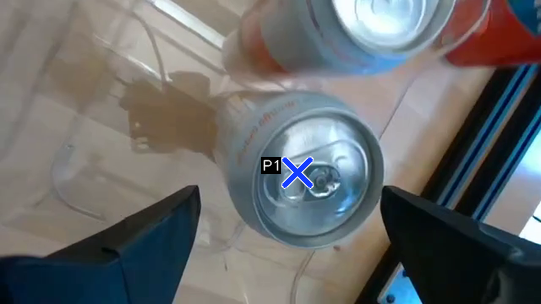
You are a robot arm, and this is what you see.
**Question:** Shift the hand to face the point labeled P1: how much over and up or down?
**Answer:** Shift 0.0 cm to the left and 1.0 cm up.

